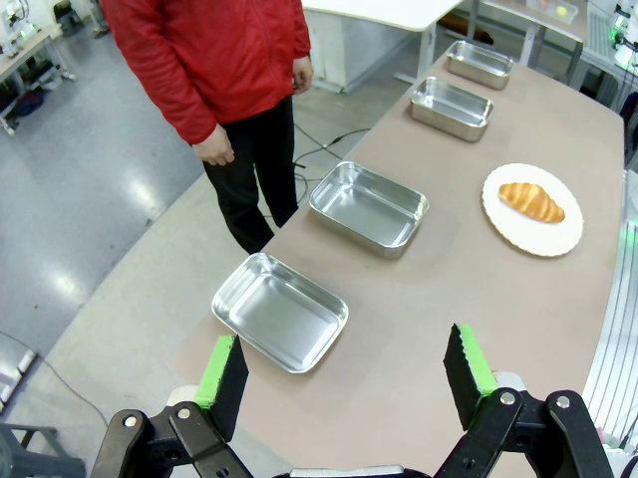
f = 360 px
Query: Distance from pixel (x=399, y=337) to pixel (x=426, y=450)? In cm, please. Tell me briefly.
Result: Approximately 17.7 cm.
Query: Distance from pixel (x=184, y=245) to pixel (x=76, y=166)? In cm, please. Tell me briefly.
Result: Approximately 134.3 cm.
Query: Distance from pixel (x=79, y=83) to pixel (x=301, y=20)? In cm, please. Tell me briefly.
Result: Approximately 355.0 cm.
